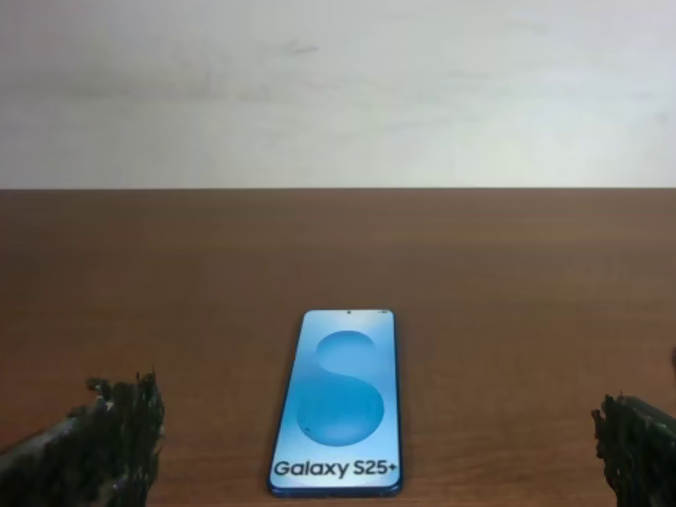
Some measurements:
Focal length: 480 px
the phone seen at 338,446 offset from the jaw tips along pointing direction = 12.8 cm
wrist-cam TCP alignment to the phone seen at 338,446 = 3.0 cm left / 15.3 cm down
